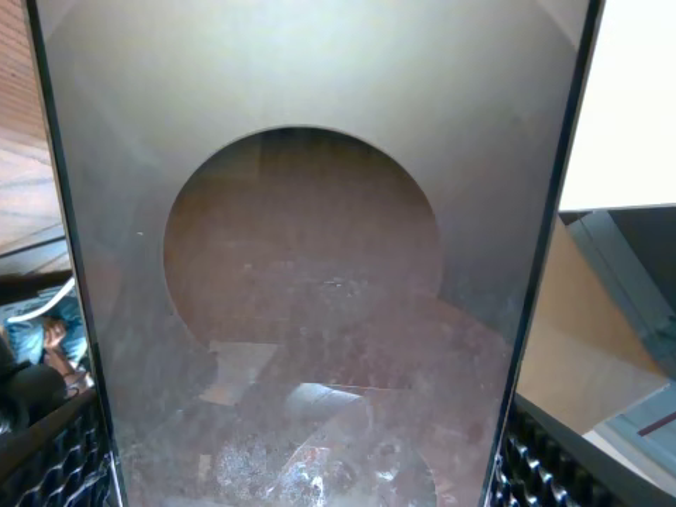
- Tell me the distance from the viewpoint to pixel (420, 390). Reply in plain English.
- Along the camera's viewing axis, pixel (420, 390) is 8.7 centimetres out.
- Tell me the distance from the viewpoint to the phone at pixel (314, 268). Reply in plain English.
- Along the camera's viewing axis, the phone at pixel (314, 268) is 7.8 centimetres out.
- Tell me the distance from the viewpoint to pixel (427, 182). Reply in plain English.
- Along the camera's viewing axis, pixel (427, 182) is 7.4 centimetres out.
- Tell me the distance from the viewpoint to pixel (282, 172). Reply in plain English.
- Along the camera's viewing axis, pixel (282, 172) is 7.3 centimetres out.
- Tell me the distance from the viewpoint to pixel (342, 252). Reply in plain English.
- Along the camera's viewing axis, pixel (342, 252) is 7.8 centimetres out.
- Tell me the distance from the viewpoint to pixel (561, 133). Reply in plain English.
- Along the camera's viewing axis, pixel (561, 133) is 7.2 centimetres out.
